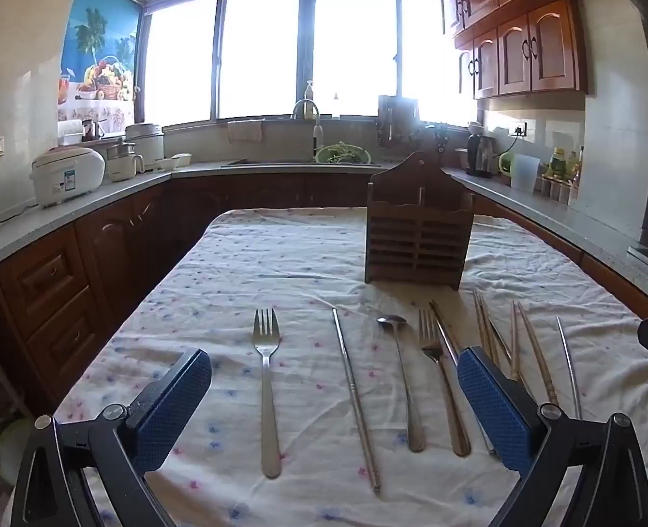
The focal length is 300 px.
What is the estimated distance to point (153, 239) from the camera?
126.3 cm

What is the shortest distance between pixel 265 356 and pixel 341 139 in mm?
1771

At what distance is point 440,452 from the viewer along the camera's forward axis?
177 millimetres

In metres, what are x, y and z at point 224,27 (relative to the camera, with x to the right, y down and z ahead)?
(-0.769, -1.777, 1.636)

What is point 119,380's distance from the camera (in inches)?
8.91

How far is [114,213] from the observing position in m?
0.953

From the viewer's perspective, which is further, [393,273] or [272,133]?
[272,133]

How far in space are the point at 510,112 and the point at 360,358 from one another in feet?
6.538

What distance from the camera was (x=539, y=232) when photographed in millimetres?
692

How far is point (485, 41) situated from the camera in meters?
1.169

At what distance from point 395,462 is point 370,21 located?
2398 mm

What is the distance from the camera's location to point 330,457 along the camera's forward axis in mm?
180

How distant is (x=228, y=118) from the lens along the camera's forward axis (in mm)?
1906

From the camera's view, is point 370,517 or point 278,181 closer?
point 370,517

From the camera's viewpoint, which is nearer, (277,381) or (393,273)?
(277,381)

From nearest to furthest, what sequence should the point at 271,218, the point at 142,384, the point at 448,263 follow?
the point at 142,384 → the point at 448,263 → the point at 271,218

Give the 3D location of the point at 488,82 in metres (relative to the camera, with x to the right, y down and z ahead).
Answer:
(0.921, -1.029, 1.271)

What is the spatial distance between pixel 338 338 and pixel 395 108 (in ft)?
5.446

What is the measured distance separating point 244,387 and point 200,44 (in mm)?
2431

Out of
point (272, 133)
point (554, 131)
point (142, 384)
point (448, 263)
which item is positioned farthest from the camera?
point (272, 133)

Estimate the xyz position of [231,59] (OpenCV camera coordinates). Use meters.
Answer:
(-0.696, -1.506, 1.757)

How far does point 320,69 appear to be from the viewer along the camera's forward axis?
5.848 ft

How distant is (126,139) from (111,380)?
1.750 meters
